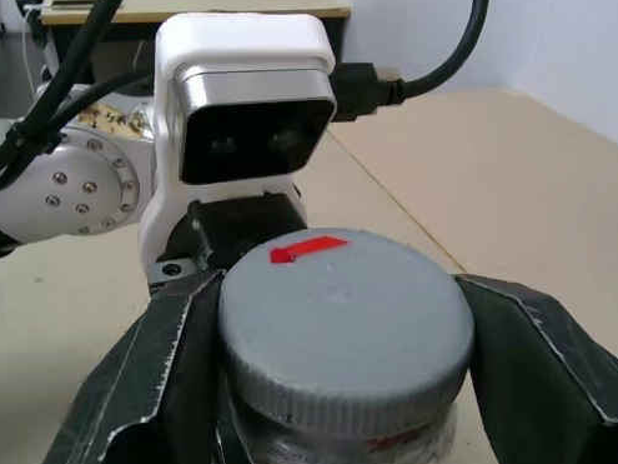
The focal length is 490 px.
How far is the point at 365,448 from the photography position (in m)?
0.080

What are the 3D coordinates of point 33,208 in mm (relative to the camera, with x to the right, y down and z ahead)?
(-122, -10, 214)

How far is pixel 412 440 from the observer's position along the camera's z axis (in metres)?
0.082

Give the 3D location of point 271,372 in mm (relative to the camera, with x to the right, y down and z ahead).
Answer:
(-6, 21, 74)

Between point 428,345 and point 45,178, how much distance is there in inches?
7.34

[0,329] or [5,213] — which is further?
[0,329]

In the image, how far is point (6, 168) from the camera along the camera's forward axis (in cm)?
16.5

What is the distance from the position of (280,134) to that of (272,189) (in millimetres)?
33

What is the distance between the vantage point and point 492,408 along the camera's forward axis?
86 mm

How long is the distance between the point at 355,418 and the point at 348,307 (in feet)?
0.066

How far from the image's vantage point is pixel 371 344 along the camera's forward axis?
80 millimetres

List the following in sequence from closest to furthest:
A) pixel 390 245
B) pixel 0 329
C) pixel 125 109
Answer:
pixel 390 245
pixel 125 109
pixel 0 329

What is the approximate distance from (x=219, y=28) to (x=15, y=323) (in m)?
0.319

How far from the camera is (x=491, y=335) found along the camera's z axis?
0.086 m

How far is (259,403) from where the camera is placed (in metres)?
0.077

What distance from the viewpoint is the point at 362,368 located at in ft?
0.250

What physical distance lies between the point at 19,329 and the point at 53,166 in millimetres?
200

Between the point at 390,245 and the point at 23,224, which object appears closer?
the point at 390,245

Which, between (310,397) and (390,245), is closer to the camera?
(310,397)

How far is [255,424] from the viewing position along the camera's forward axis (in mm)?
83

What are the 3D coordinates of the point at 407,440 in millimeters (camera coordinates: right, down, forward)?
(17, 35, 82)

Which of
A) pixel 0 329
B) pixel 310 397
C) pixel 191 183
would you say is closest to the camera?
pixel 310 397

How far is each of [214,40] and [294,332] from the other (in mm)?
79
